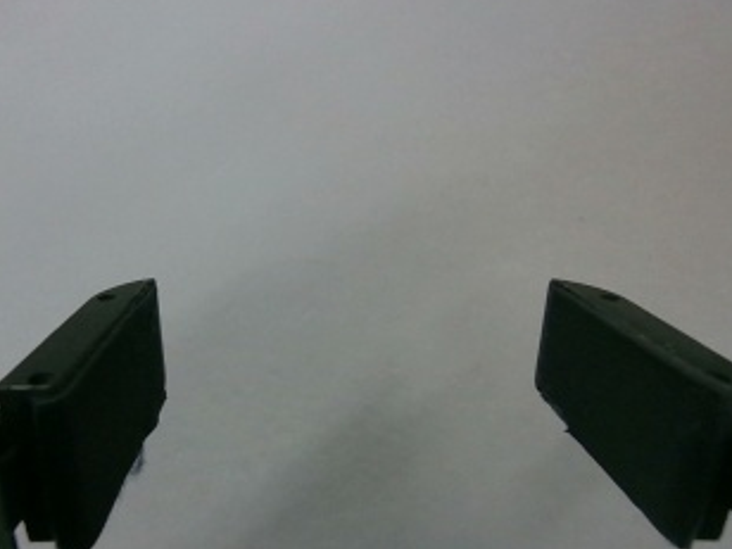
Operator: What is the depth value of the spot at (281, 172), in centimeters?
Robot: 19.8 centimeters
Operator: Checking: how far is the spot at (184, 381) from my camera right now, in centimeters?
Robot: 15.3 centimeters
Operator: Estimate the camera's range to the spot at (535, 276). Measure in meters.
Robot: 0.165 meters
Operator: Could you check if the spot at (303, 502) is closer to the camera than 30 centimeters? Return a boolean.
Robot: True
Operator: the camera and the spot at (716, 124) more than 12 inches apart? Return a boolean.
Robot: False
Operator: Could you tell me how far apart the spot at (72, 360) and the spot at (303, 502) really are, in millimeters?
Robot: 86 millimeters
